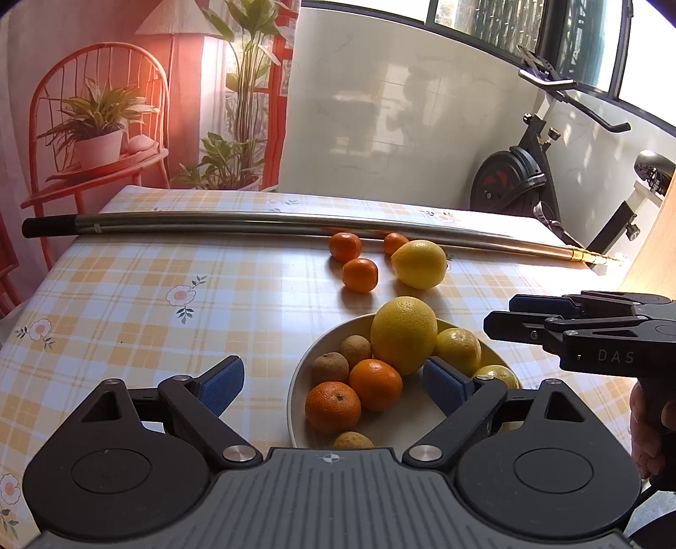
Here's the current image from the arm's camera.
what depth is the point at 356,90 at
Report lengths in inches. 47.4 in
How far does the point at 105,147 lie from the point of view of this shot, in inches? 23.7 in
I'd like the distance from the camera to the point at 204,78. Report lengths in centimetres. 73.1 cm
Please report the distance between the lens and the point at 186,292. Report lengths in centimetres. 29.7 cm
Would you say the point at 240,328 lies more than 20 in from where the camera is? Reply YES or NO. NO
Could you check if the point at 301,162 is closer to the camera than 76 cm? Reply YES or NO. NO
